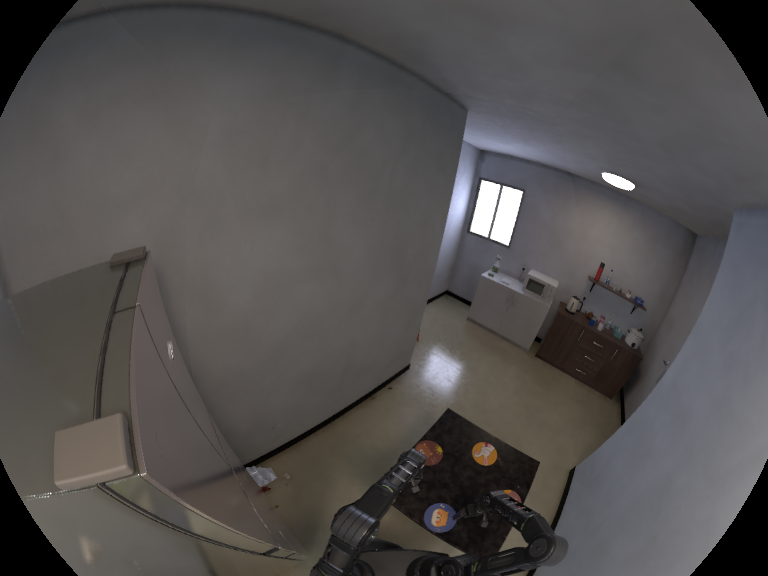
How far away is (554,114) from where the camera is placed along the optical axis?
102.4 centimetres

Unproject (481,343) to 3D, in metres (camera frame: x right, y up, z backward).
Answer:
(1.372, -0.781, -3.327)

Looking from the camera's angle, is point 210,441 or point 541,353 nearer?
point 210,441

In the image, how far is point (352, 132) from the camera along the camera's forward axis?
1.01 meters

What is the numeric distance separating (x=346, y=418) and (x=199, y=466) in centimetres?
196.0

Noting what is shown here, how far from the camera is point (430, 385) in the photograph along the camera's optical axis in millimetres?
2540

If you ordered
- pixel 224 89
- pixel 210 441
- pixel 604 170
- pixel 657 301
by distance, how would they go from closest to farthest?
pixel 210 441
pixel 224 89
pixel 604 170
pixel 657 301

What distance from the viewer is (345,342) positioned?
165.4cm

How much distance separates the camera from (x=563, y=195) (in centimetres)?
273.4

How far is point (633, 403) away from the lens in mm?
1900

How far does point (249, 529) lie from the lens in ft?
0.96

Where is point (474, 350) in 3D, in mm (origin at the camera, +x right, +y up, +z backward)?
(1210, -836, -3170)

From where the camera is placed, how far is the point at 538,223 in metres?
3.11

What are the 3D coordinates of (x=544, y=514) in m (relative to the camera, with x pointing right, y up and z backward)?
(1.333, -1.882, -1.184)

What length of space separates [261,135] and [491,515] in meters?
1.92

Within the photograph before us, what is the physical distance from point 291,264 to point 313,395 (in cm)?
102.2

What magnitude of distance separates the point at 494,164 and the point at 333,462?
13.822 ft

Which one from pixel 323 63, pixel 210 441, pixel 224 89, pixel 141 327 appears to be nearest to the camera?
pixel 141 327

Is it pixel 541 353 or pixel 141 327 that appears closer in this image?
pixel 141 327

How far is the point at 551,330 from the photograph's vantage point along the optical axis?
290.1 centimetres

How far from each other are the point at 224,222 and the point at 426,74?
50.36 inches

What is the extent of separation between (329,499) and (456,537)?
103.7 cm

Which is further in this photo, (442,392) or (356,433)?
(442,392)
